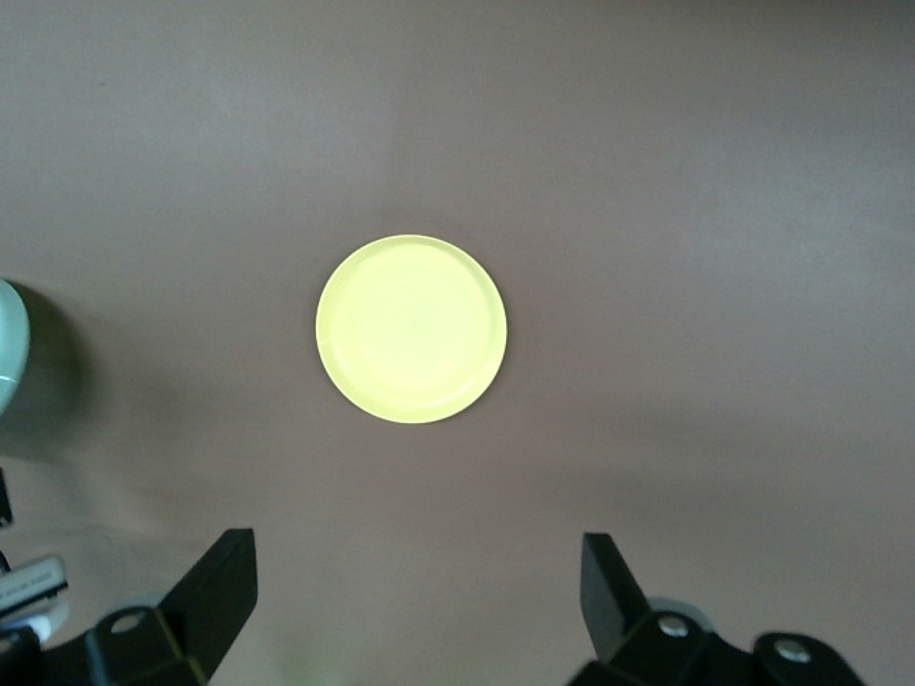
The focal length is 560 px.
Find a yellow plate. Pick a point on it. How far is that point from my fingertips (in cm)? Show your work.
Where the fingertips would meet: at (424, 546), depth: about 16.4 cm
Yellow plate: at (411, 329), depth: about 55.0 cm
Ahead = object depth - fingertip depth = 55.0 - 16.4 = 38.6 cm
Right of the fingertips: about -3.9 cm
Down from the fingertips: about -7.5 cm
Total distance = sqrt(ahead^2 + right^2 + down^2) = sqrt(38.6^2 + (-3.9)^2 + (-7.5)^2) = 39.5 cm
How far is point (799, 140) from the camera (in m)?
0.514
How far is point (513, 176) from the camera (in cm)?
52.8
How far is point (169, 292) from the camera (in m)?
0.556
